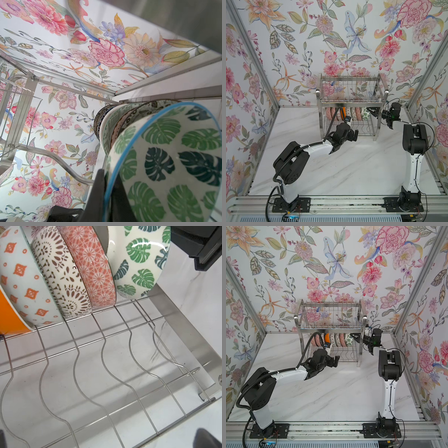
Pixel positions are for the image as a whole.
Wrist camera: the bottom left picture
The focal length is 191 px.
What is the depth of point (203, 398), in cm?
25.8
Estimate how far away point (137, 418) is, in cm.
23.5
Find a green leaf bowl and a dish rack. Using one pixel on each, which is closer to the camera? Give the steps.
Green leaf bowl: pixel (137, 255), depth ≈ 19.5 cm
Dish rack: pixel (190, 340), depth ≈ 24.3 cm
Compare the depths: 19.5 < 24.3
Closer to the camera: green leaf bowl
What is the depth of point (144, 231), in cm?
18.8
